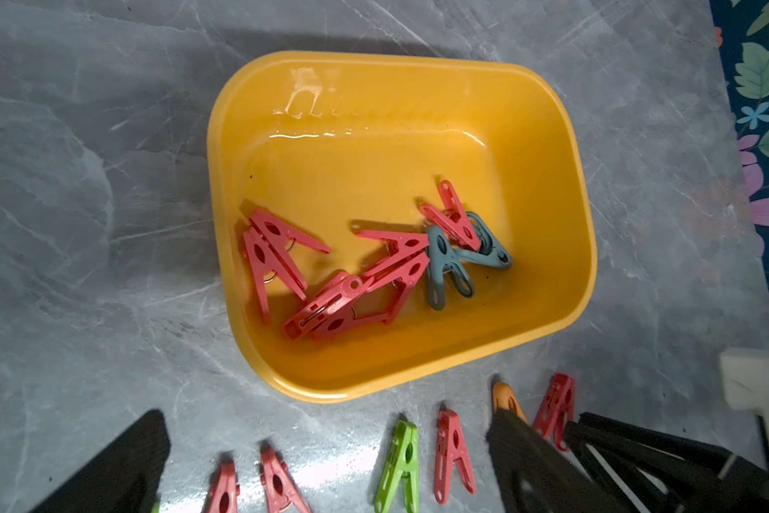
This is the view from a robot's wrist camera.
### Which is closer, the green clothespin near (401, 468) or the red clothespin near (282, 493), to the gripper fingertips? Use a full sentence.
Of the green clothespin near (401, 468) and the red clothespin near (282, 493), the fingers are closer to the red clothespin.

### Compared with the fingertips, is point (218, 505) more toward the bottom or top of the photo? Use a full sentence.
Point (218, 505) is nearer the bottom of the photo than the fingertips.

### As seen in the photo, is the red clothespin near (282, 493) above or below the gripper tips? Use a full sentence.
In the photo, the red clothespin near (282, 493) is below the gripper tips.

